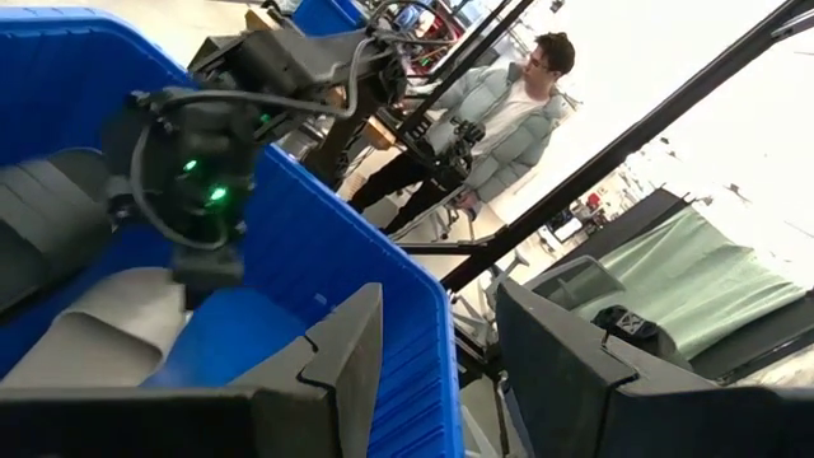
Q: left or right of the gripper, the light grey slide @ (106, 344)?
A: Should be left.
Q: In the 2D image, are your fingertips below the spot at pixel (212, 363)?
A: No.
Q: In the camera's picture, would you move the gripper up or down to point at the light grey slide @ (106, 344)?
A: Down.
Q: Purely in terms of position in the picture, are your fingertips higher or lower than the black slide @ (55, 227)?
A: In the picture, the fingertips appear lower than the black slide @ (55, 227).
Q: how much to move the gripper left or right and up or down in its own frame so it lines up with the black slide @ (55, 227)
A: You'd move 0.306 meters to the left and 0.056 meters down.
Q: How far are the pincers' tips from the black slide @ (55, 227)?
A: 0.383 meters.
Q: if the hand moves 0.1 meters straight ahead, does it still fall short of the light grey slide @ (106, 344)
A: Yes
